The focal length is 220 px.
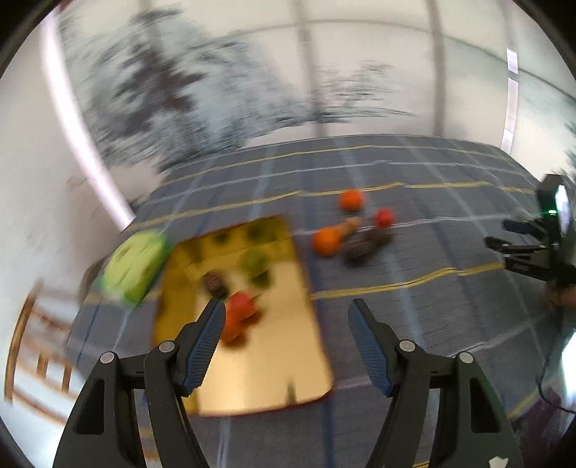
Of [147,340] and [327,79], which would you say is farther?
[327,79]

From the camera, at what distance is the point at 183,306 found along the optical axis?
0.918 feet

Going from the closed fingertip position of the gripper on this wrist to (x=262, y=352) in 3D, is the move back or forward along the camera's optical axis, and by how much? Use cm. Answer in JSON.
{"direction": "forward", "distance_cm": 9.0}

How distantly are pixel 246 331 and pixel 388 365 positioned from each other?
0.206 metres

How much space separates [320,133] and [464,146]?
53.6 centimetres

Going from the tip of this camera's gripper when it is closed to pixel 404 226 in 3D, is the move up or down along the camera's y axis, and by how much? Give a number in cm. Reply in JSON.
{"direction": "up", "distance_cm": 6.3}

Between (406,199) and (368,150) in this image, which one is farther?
(368,150)

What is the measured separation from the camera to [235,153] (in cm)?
67.0

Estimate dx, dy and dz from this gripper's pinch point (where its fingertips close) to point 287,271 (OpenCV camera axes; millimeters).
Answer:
(3, 2, 164)

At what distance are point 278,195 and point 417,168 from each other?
0.336 meters

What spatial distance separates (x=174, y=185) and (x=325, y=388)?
2.112 feet

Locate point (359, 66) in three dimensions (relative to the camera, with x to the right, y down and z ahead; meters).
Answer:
(0.252, -0.609, 0.545)

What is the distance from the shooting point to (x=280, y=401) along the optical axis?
179 millimetres

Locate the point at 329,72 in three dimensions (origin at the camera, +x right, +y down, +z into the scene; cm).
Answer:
(14.7, -58.8, 57.8)

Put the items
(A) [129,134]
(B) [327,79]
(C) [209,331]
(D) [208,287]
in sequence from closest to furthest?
1. (C) [209,331]
2. (D) [208,287]
3. (B) [327,79]
4. (A) [129,134]

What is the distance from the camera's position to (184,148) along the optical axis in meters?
0.747

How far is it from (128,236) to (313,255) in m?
0.452

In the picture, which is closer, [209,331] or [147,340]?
[209,331]

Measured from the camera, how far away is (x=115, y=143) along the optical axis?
66.4 centimetres

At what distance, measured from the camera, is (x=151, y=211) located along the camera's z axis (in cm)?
50.8

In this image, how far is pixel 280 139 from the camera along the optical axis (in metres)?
0.760

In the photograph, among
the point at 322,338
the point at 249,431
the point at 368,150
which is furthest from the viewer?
the point at 368,150

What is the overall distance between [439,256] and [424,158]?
0.351 m

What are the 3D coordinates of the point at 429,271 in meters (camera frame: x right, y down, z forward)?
(0.188, 0.035, 0.246)

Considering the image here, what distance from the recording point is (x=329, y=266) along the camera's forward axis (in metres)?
0.287

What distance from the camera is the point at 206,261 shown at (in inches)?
13.12

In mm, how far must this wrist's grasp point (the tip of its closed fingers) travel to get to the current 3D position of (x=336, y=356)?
121
